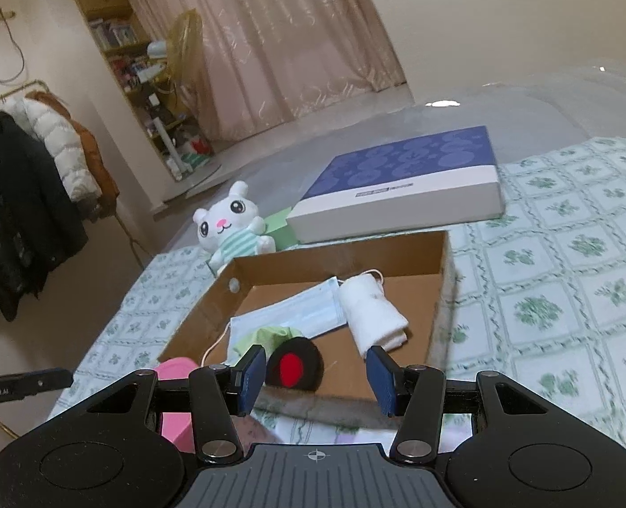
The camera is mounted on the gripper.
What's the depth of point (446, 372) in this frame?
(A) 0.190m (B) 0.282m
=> (B) 0.282m
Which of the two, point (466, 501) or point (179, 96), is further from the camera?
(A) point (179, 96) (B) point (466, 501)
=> (A) point (179, 96)
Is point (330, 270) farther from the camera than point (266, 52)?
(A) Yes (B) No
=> (B) No
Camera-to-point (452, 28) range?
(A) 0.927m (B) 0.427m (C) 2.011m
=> (A) 0.927m
